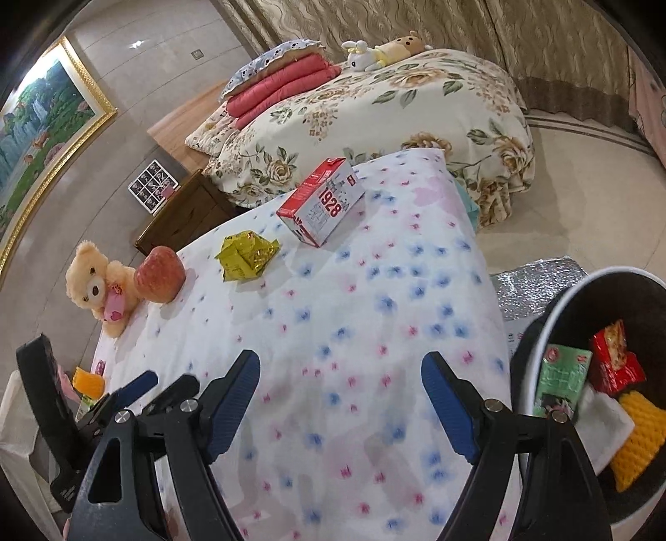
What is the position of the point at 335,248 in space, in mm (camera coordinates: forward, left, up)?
(235, 3, 35)

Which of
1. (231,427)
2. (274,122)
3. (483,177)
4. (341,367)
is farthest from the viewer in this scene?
(274,122)

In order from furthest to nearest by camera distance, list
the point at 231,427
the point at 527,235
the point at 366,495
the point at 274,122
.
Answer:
the point at 274,122 > the point at 527,235 > the point at 366,495 > the point at 231,427

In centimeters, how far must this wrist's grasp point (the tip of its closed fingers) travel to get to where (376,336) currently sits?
4.4

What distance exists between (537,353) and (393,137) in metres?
0.70

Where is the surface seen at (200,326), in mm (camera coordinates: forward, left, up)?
(268, 162, -48)

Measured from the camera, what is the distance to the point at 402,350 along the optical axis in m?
0.15

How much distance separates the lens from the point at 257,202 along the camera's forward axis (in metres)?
1.22

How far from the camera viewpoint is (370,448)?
125 mm

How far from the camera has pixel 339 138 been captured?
0.74 meters

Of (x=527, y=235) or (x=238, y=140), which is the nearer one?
(x=527, y=235)

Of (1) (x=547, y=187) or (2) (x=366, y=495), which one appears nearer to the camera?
(2) (x=366, y=495)

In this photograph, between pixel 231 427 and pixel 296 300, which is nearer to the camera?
pixel 231 427

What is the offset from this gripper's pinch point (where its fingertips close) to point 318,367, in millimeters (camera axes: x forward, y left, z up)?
(43, 15, -20)

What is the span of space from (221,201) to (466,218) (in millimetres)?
1397

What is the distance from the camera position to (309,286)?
0.727 ft

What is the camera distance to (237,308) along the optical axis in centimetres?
25.4

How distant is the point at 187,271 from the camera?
0.38 meters

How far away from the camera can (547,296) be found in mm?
346

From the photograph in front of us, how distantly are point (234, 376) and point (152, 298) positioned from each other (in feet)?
1.12

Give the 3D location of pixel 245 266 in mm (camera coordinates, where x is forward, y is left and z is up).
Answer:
(248, 94, 19)

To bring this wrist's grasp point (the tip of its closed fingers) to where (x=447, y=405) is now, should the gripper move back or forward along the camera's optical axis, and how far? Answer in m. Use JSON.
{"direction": "back", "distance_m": 0.046}

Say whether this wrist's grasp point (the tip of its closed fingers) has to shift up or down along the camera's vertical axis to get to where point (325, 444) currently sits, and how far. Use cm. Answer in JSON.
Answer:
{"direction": "down", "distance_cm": 6.2}

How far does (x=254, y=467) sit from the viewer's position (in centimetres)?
14.2

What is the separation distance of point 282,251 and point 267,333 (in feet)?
0.32

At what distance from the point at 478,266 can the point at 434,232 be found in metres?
0.04

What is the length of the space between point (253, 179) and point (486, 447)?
4.132 feet
